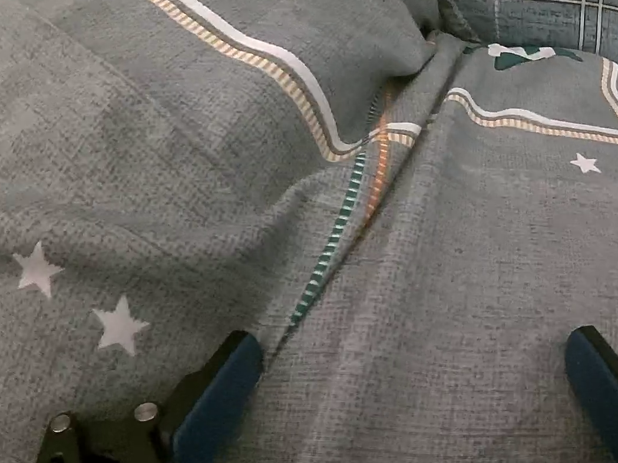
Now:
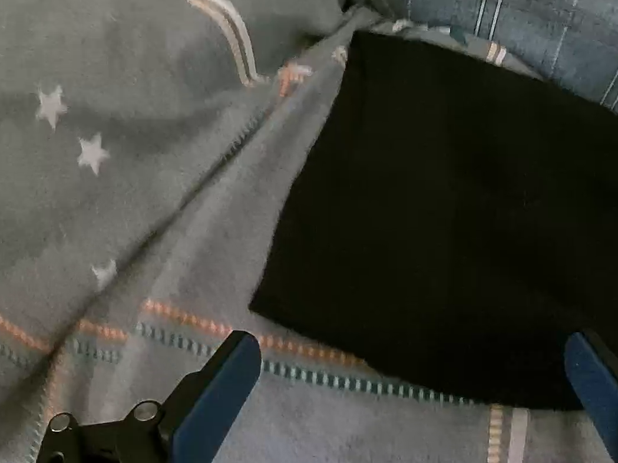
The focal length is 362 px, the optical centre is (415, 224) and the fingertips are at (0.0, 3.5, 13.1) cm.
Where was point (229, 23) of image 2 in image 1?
[290, 77]
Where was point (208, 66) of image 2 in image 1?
[269, 143]
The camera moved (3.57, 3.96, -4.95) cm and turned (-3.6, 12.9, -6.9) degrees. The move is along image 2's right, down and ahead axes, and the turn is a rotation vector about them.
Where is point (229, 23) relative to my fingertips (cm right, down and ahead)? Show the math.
Same point in image 1: (290, 77)
Lens distortion: too large to triangulate
Depth by eye: about 16.6 cm
Right of the camera: about -10.7 cm
Down from the camera: about -11.6 cm
From the fingertips = (right, down, depth) - fingertips = (-10.7, -11.6, 16.6) - (0.0, 3.5, 13.1) = (-10.7, -15.1, 3.5) cm
If I closed now, would that point be between the fingertips? no
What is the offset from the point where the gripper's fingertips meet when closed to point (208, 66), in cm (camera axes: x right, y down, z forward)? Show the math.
Same point in image 1: (269, 143)
Lens distortion: too large to triangulate
Depth by eye: about 15.8 cm
Right of the camera: about -11.1 cm
Down from the camera: about -8.5 cm
From the fingertips = (right, down, depth) - fingertips = (-11.1, -8.5, 15.8) - (0.0, 3.5, 13.1) = (-11.1, -12.0, 2.7) cm
If I closed now, would that point be between the fingertips? no
